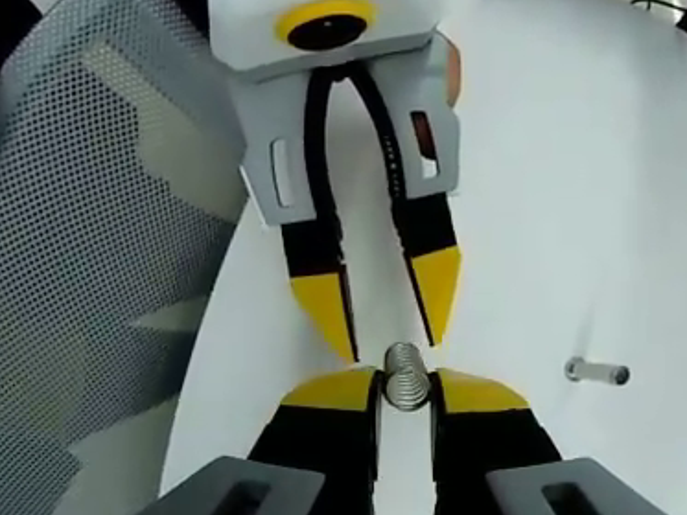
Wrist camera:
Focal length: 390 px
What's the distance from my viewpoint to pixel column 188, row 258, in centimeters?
The distance from the camera to pixel column 188, row 258 is 26.6cm.
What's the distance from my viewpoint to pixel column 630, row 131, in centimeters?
Measured from the camera, pixel column 630, row 131 is 24.7cm away.
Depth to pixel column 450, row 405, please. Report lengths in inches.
From the viewpoint of this photo, pixel column 450, row 405 is 3.5in away.
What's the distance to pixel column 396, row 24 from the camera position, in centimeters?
Pixel column 396, row 24 has a depth from the camera of 10.0cm.
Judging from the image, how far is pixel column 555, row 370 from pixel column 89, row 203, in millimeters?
A straight line from pixel column 555, row 370 to pixel column 89, row 203 would be 302mm long.
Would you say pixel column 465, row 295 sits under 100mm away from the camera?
no
